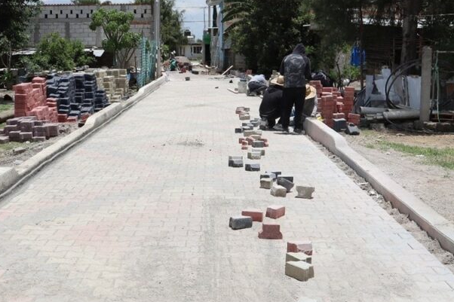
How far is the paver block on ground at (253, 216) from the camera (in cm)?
634.8
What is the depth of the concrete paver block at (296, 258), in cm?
508.6
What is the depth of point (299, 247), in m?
5.32
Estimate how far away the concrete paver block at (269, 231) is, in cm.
585.9
